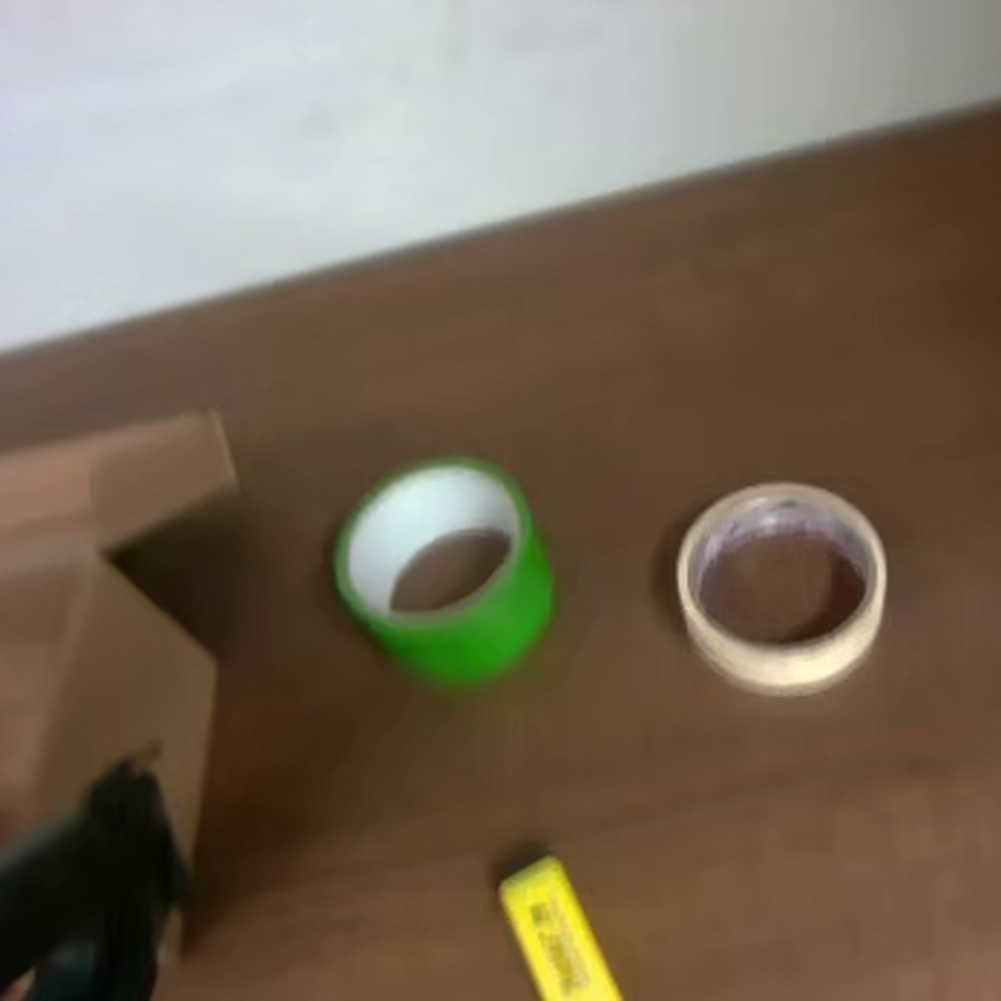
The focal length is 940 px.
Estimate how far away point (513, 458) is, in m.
0.504
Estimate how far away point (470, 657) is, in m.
0.412
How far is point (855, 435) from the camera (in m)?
0.479
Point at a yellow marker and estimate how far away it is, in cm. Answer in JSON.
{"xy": [547, 919], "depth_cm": 34.5}
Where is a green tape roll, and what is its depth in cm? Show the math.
Pixel: (458, 642)
Opposite edges: (396, 475), (495, 673)
Apparent span = √((495 − 396)² + (673 − 475)²) = 221 px
Real span ≈ 10.3 cm
Distance from the camera = focal length × real span / apparent span = 940 × 10.3 / 221 = 43.8 cm
